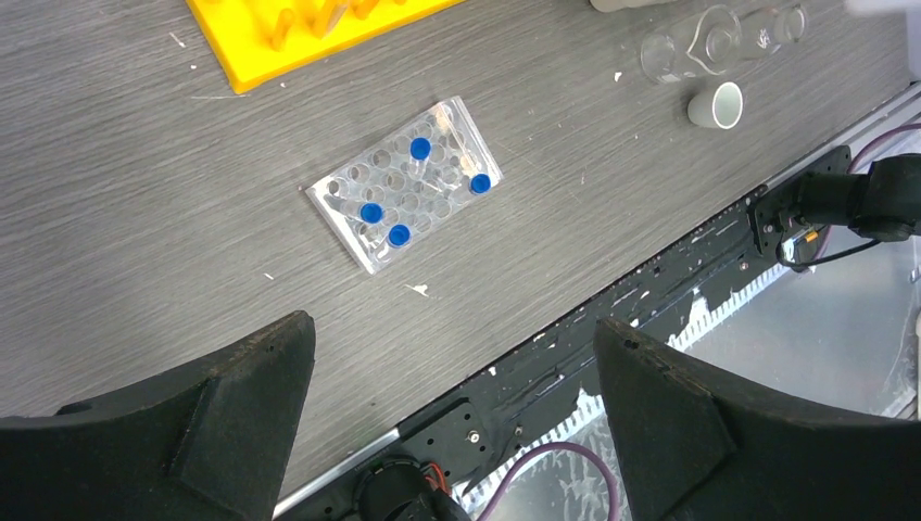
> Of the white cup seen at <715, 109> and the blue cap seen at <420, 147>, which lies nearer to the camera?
The blue cap
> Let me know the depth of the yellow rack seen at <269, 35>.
About 0.310 metres
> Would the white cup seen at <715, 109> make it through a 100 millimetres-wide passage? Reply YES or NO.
YES
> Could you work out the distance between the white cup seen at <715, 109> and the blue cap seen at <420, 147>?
About 0.313 metres
